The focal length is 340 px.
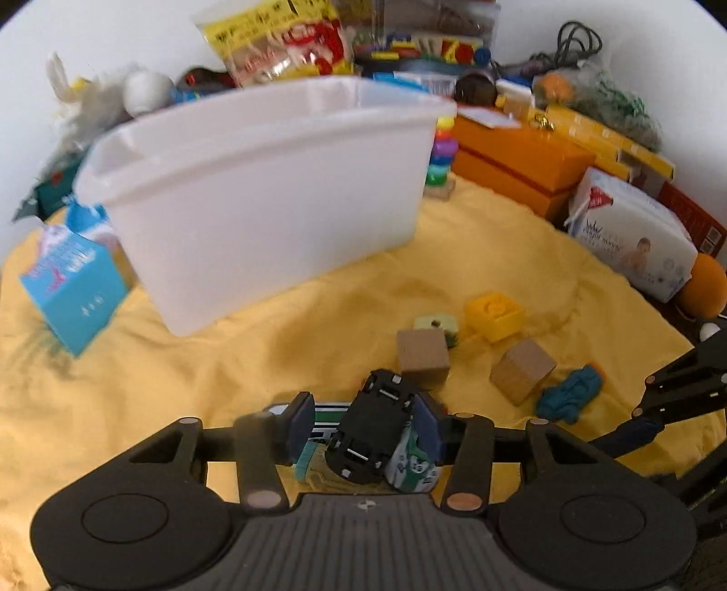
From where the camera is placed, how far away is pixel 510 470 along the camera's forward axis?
17.1 cm

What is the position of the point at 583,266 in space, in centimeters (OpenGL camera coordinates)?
(22.6, 5.9, -29.2)

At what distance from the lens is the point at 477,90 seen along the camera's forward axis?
39.7 cm

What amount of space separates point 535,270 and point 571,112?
0.990 ft

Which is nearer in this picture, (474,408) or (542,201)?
(474,408)

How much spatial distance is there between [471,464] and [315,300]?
0.624ft

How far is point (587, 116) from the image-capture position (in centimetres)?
33.9

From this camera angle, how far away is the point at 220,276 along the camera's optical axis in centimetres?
21.4

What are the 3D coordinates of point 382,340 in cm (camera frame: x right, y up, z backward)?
(1.3, -1.2, -23.3)

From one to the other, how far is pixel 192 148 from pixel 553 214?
386 millimetres

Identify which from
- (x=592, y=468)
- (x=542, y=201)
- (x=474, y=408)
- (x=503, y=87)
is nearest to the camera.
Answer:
(x=592, y=468)

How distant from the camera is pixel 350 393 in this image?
0.21m

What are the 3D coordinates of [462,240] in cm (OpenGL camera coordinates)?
(9.6, 8.1, -31.4)

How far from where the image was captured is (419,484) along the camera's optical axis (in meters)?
0.15

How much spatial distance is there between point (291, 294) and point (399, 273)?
0.295ft

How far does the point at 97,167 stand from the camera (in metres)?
0.15

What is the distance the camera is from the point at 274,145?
0.550 ft

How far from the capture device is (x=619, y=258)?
0.29 meters

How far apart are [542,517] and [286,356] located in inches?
7.34

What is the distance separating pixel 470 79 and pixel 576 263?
34.5 centimetres

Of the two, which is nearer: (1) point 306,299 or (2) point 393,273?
(1) point 306,299

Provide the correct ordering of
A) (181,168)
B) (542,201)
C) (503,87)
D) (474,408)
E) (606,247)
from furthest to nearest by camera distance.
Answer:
(503,87)
(542,201)
(606,247)
(474,408)
(181,168)

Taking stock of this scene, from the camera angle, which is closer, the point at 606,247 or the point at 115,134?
the point at 115,134
